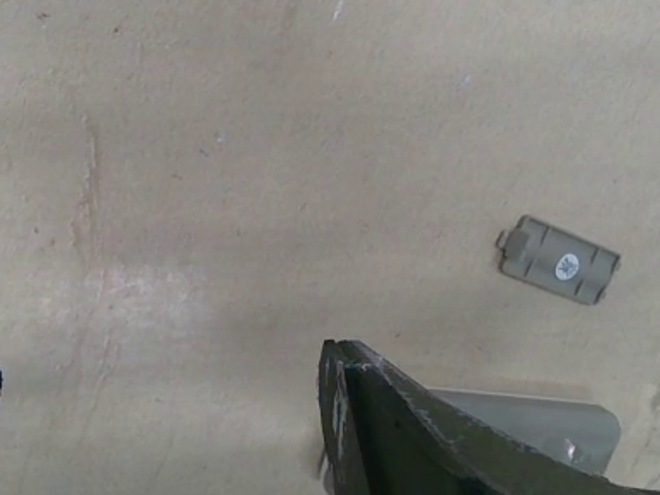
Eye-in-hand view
Work out which of pixel (601, 412) and pixel (519, 471) is closer to the camera.
pixel (519, 471)
Now find how far pixel (519, 471) is from pixel (578, 437). Roughly is fine.
25 centimeters
how far away is pixel (478, 280) from the camera in this shot
Roughly is fine.
30 centimeters
Camera-to-pixel (198, 137) range? Roughly is fine.
23 centimeters
What's the depth of pixel (578, 437) in this frame? Roughly is fine.
32 centimeters
What's the distance to pixel (272, 209) from the camera position? Roughly is fine.
25 centimeters
i need the depth for pixel (254, 106)
Roughly is fine.
24 centimeters
Please estimate how far pixel (601, 412) lies from pixel (198, 137). Roughly is fine.
21 centimeters
